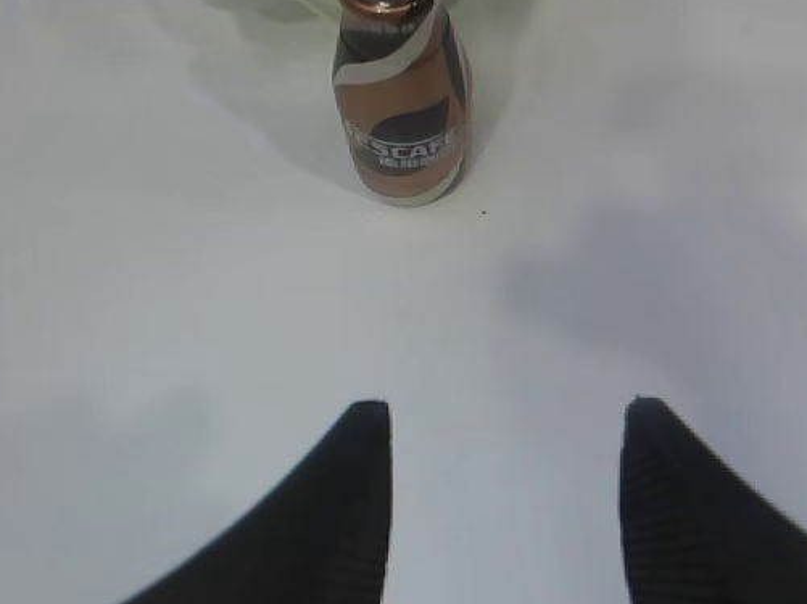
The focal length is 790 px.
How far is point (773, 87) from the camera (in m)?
0.414
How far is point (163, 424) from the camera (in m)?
0.344
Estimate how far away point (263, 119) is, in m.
0.400
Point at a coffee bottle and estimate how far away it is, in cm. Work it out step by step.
Pixel: (401, 79)
Opposite edges: (339, 47), (460, 44)
Apparent size = √((460 - 339)² + (47 - 44)²) = 121 px
True size ≈ 4.7 cm
Depth = focal length × true size / apparent size = 790 × 4.7 / 121 = 30.7 cm
